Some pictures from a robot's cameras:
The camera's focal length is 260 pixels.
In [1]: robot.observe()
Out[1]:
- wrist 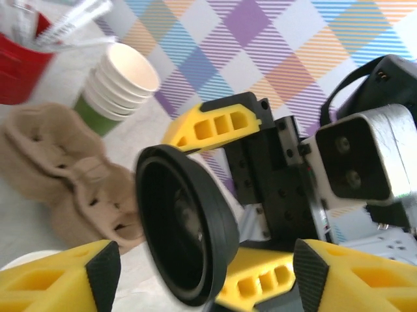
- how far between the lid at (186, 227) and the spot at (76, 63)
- Close to 541 millimeters.
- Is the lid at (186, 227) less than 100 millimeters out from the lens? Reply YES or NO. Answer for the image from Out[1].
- NO
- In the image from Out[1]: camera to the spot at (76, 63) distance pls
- I'd estimate 547 millimeters.
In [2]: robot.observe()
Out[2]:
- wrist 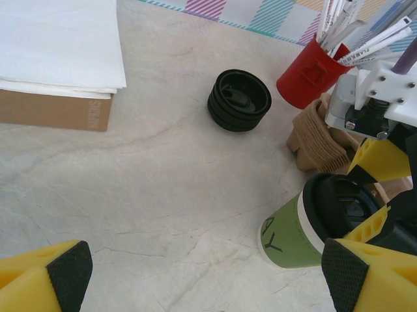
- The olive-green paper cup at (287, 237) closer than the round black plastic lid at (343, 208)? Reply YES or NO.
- NO
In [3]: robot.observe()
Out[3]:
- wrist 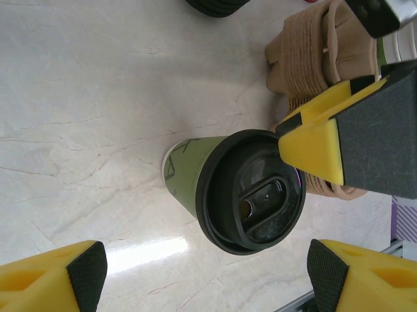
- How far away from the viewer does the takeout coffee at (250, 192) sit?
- About 162 millimeters from the camera.
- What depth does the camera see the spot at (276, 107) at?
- 351 millimeters.
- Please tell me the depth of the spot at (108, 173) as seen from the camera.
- Close to 229 millimeters.
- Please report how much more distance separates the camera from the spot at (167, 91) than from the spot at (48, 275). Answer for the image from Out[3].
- It's 192 millimeters deeper.
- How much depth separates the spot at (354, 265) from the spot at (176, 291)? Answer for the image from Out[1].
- Roughly 59 millimeters.
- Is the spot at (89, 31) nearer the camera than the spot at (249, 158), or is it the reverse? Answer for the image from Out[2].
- That would be the spot at (89, 31).
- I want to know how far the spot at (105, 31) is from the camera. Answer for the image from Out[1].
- Looks like 772 millimeters.
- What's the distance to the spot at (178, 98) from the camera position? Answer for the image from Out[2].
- Approximately 401 millimeters.
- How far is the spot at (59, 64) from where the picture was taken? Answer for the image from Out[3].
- 204 millimeters or so.
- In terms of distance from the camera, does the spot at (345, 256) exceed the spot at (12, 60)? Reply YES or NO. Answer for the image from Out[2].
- NO
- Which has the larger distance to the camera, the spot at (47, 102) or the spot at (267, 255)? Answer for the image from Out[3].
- The spot at (267, 255), by depth.
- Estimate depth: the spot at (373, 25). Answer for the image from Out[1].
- The camera is 540 millimeters from the spot at (373, 25).
